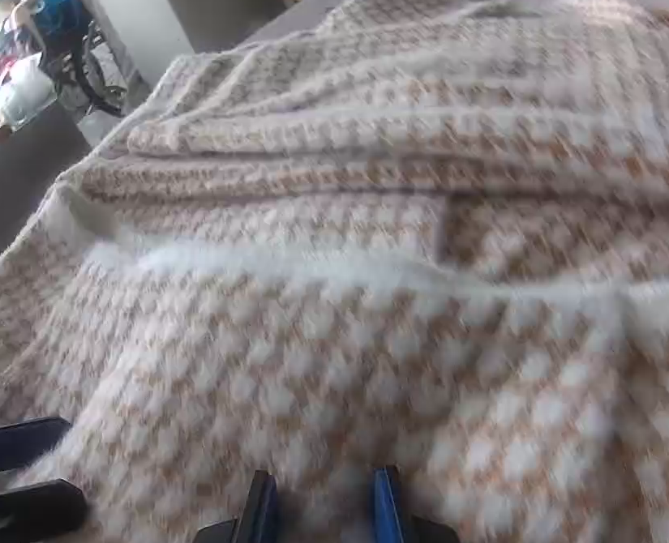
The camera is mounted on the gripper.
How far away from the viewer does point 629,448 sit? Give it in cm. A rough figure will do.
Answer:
10
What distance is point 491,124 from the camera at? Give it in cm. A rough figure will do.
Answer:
17
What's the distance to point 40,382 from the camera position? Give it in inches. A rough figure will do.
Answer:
7
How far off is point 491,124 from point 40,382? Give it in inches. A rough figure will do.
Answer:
8
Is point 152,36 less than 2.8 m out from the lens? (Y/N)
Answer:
Y.
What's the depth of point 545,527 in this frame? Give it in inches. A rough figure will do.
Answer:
4
